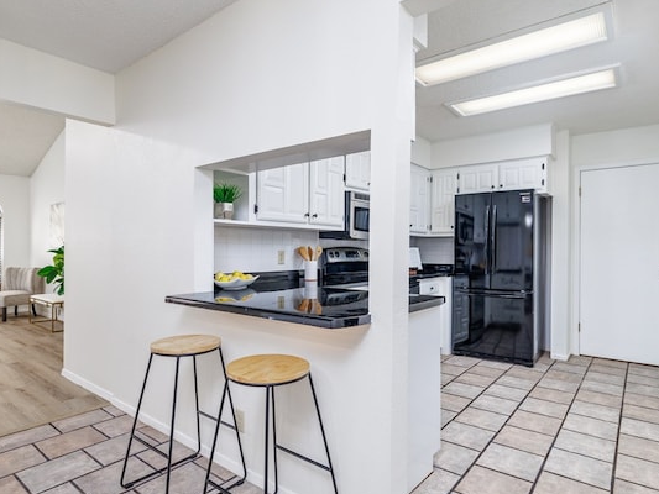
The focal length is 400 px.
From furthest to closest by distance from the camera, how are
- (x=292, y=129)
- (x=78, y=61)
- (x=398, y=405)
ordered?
1. (x=78, y=61)
2. (x=292, y=129)
3. (x=398, y=405)

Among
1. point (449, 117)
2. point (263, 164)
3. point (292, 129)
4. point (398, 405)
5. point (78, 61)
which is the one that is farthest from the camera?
point (449, 117)

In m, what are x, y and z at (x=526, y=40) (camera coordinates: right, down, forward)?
(1.19, -1.26, 2.44)

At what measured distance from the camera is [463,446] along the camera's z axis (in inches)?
92.7

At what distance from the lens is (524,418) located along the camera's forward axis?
274 centimetres

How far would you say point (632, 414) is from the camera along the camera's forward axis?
2794 millimetres

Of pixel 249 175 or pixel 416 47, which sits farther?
pixel 249 175

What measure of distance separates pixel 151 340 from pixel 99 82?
1.92m

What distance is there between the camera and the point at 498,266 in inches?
162

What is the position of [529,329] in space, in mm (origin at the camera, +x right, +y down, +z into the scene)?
(1990, 818, 3942)

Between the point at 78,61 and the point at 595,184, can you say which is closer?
the point at 78,61

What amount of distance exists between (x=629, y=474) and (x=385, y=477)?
1.47m

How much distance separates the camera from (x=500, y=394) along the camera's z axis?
3.18m

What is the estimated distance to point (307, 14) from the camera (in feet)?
6.11

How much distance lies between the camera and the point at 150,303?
2681mm

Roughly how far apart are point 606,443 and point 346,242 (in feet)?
9.00

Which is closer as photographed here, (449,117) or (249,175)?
(249,175)

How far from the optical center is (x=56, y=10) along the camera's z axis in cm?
224

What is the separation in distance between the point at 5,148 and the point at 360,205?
6.20 metres

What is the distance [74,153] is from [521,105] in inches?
153

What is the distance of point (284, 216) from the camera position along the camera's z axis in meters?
3.09

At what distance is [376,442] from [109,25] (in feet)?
8.63

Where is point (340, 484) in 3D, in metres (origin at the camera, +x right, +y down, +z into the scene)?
(0.05, 1.00, 1.68)
